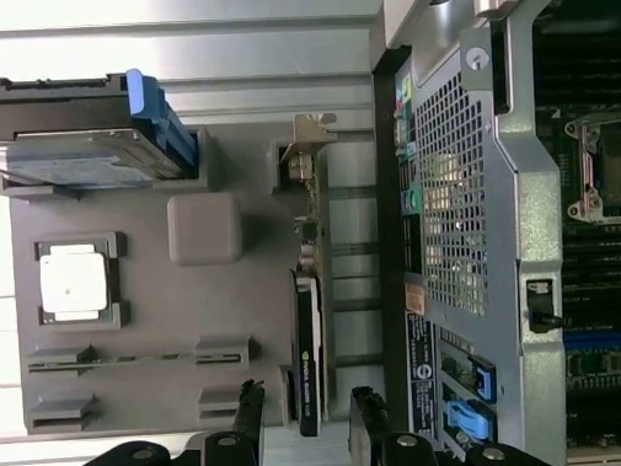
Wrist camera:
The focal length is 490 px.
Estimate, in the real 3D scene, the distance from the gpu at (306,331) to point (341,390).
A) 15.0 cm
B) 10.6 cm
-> B
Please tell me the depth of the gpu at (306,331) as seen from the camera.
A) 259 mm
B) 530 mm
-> A
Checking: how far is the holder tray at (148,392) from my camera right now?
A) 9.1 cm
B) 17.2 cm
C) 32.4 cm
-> C
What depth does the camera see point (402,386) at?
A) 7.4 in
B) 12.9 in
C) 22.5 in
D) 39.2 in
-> B
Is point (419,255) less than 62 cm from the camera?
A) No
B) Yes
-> B
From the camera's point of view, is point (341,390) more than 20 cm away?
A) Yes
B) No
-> A
